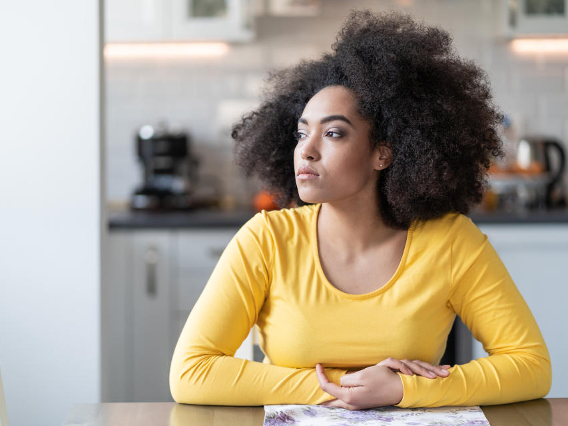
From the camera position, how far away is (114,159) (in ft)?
11.4

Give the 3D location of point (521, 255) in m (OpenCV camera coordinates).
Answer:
(0.95, 0.17, 2.85)

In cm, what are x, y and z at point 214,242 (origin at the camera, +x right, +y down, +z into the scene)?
(-28, 12, 285)

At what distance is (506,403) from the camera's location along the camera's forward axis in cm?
128

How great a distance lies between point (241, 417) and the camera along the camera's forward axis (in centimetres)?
119

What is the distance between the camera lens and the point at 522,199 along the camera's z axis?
3.17 metres

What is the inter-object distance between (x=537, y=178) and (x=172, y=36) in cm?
175

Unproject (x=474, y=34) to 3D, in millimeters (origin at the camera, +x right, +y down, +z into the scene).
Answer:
(929, -872, 3458)

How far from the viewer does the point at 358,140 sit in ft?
4.60

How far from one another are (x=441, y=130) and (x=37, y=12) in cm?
138

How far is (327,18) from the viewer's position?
343 centimetres

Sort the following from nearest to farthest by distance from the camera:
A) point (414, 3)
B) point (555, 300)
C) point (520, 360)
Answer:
1. point (520, 360)
2. point (555, 300)
3. point (414, 3)

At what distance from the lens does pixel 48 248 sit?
2257mm

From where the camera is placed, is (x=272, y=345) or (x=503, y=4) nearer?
(x=272, y=345)

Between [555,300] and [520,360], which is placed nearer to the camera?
[520,360]

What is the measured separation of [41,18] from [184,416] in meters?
1.47

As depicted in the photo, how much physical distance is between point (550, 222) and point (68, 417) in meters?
2.19

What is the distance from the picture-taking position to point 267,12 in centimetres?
343

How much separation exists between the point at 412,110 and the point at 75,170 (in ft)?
4.05

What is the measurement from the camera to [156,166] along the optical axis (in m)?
3.23

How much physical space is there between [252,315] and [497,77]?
2.50 m

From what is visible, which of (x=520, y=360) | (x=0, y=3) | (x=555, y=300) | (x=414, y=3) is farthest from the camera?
(x=414, y=3)

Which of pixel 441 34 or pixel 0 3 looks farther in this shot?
pixel 0 3
